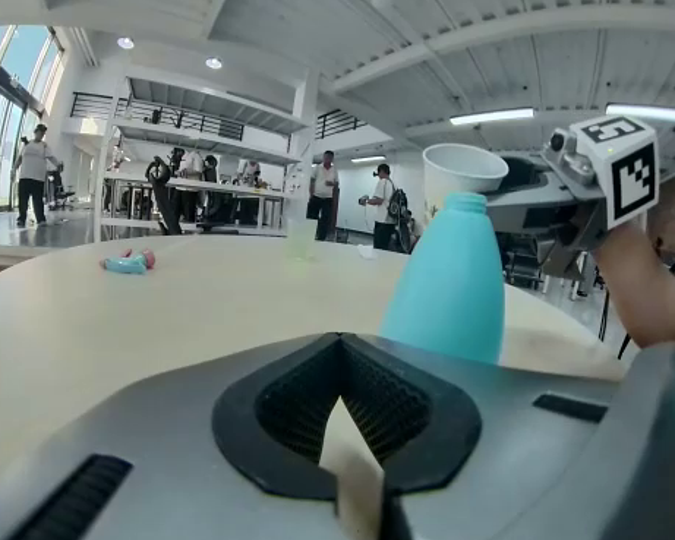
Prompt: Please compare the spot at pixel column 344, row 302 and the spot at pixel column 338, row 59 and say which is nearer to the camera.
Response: The spot at pixel column 344, row 302

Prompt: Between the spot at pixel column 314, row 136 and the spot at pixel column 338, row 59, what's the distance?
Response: About 3.8 feet

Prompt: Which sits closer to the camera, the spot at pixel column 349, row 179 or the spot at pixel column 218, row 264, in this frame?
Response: The spot at pixel column 218, row 264

